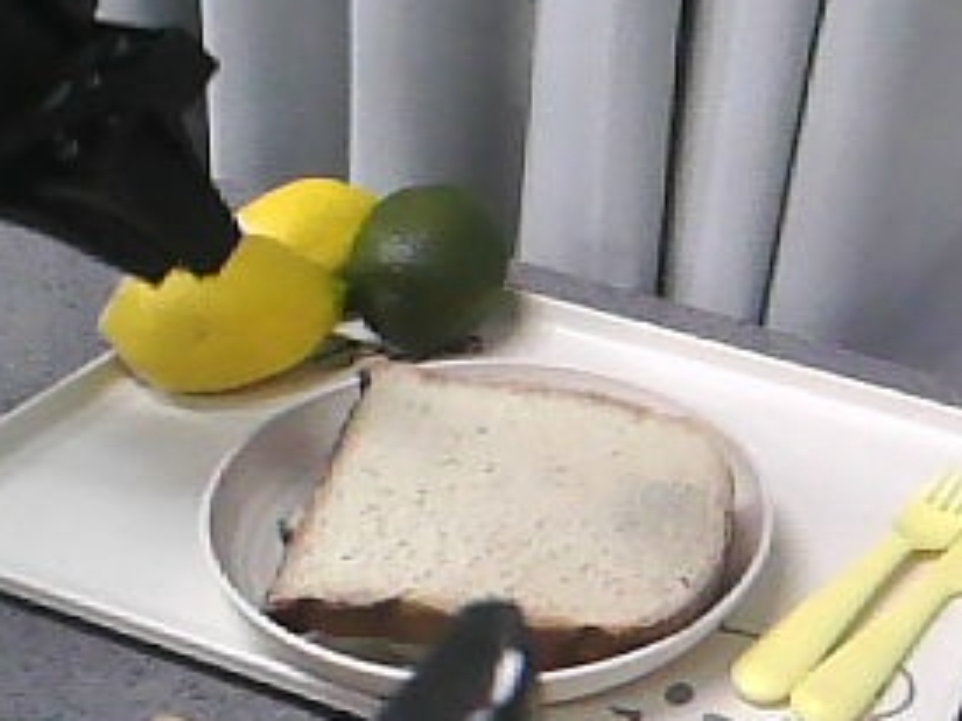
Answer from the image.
### Direction check: does moving the tray seen at (64, 505) to the round white plate seen at (267, 481) mean going left or right in the image?
Right

### In the camera view, which way is the round white plate seen at (267, 481) from the lime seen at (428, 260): left or right?
Left

### Does the lime have a width above 11 centimetres? Reply YES or NO.
NO

### To reach the round white plate seen at (267, 481), which vertical direction in the picture must the lime travel?
Down

### Considering only the image's vertical axis, to reach the lime, which way does the tray seen at (64, 505) need to move?
Up

